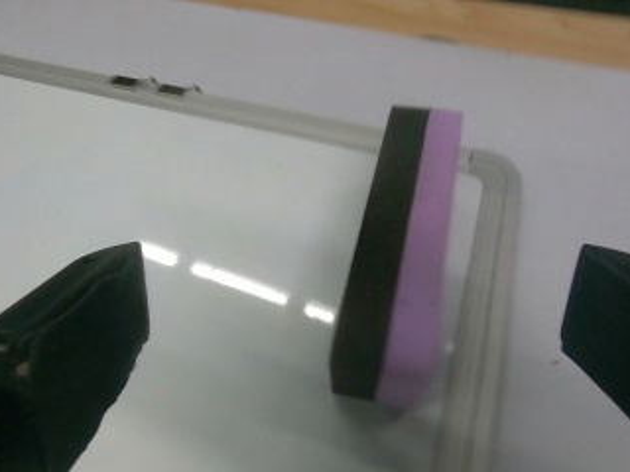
The z-distance from the camera to the point at <363, 152> is 227 millimeters.
From the camera's viewpoint, the closer of the point at <388, 280> and the point at <353, 134> is the point at <388, 280>.
Looking through the camera, the point at <52, 95> is about 265 millimeters away.
The estimated depth of the point at <93, 71> from the camera is 290 millimeters.
Of the point at <195, 248> and the point at <560, 85>, nearest the camera position is the point at <195, 248>.
The real-world distance between the point at <195, 248> and the point at <388, 280> is approximately 103 millimeters.
